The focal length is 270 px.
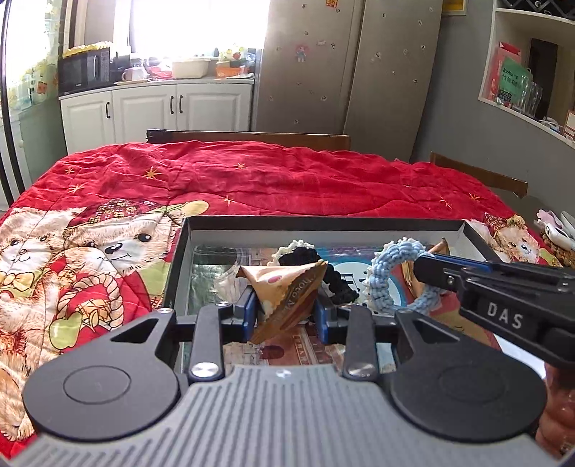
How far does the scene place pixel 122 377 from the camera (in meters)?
0.05

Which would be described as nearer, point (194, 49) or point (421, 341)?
point (421, 341)

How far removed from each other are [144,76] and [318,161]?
1.56 m

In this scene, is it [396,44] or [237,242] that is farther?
[396,44]

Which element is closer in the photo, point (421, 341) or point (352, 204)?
point (421, 341)

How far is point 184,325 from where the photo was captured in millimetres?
91

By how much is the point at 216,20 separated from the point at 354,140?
1.36 meters

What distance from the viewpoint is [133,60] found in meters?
1.39

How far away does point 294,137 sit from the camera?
1.879 feet

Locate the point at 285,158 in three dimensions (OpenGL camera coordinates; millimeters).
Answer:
(0, 115, -433)

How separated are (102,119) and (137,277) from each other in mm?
1718

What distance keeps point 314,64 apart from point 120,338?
4.276 feet

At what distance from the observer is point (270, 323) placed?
128 millimetres

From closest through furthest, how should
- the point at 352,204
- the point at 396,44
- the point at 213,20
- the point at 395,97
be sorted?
the point at 352,204 < the point at 396,44 < the point at 395,97 < the point at 213,20

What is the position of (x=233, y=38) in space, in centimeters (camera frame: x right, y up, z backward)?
(-36.7, 136.8, -154.5)

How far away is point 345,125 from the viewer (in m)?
1.28

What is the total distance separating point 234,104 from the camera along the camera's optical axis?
1.46m

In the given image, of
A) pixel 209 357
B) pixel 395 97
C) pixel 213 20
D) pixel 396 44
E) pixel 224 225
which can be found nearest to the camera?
pixel 209 357

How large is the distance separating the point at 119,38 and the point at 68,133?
794 mm

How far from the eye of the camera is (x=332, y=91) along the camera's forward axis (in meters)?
1.17

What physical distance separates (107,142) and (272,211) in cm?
170.7

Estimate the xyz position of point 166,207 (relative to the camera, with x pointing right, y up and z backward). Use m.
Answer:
(-0.142, 0.025, -0.298)

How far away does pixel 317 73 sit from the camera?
1.10 meters
